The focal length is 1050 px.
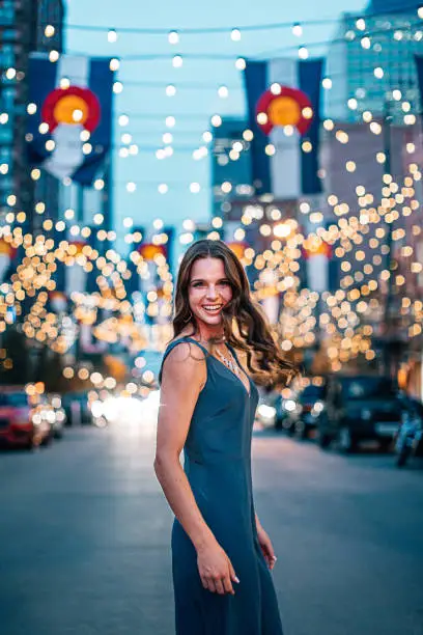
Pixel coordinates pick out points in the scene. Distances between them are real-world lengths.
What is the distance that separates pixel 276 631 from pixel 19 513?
10248 millimetres

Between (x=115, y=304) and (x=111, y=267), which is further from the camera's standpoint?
(x=115, y=304)

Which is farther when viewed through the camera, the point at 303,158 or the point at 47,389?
the point at 47,389

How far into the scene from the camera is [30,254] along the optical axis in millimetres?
32344

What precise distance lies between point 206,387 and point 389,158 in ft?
77.2

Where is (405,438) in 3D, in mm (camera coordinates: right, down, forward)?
(3925, 2438, 21297)

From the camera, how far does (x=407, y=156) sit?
57.4 metres

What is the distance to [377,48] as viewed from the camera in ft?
64.3

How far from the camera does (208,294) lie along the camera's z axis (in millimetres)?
3766

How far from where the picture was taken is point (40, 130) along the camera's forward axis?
57.1ft

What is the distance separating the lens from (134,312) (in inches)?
2392

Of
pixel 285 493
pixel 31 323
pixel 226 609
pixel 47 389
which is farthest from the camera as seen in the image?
pixel 47 389

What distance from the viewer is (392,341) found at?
56188mm

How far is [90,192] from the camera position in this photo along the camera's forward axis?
35.5 metres

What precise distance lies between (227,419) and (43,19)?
14621 mm

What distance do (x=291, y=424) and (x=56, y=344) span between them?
121ft

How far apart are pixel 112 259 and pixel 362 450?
12115mm

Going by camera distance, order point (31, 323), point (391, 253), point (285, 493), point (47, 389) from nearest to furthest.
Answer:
point (285, 493)
point (391, 253)
point (31, 323)
point (47, 389)

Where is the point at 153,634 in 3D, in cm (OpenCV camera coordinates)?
(-36, 198, 661)

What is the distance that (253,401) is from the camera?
370 centimetres

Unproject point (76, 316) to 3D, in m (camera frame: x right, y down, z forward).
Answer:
(-7.06, -0.03, 55.03)

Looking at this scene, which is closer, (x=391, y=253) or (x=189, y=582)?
(x=189, y=582)

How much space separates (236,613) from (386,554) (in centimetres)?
678
